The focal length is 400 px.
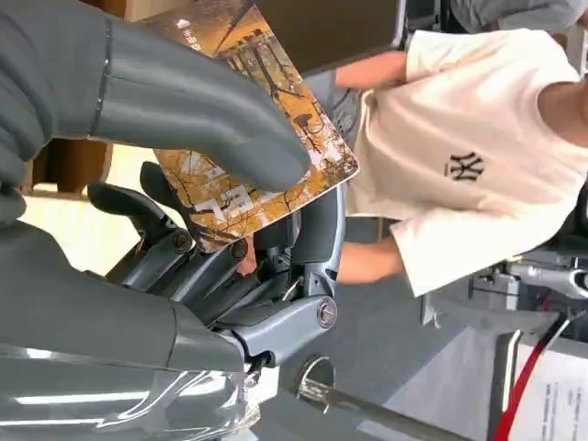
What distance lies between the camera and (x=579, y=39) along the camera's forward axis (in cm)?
217.5

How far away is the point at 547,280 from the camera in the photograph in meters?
1.574

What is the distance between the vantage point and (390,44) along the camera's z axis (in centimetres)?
19.1

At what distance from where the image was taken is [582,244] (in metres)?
1.560

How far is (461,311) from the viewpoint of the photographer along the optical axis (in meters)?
3.051

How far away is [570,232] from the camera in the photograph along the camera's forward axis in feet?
5.135

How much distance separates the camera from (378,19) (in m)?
0.196

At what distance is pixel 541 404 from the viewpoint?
536.1 centimetres
